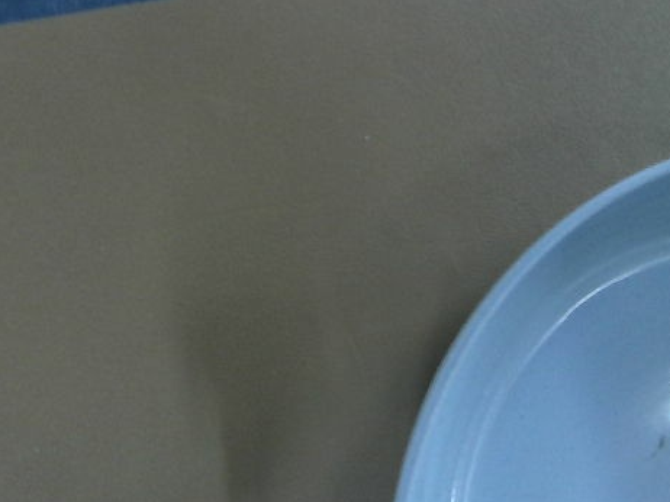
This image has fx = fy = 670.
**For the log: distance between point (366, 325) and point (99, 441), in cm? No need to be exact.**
7

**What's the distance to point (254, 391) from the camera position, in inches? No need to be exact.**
6

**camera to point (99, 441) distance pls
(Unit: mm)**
158

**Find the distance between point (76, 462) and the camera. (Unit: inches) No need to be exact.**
6

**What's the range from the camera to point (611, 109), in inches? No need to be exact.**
7

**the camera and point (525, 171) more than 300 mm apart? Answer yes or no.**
No

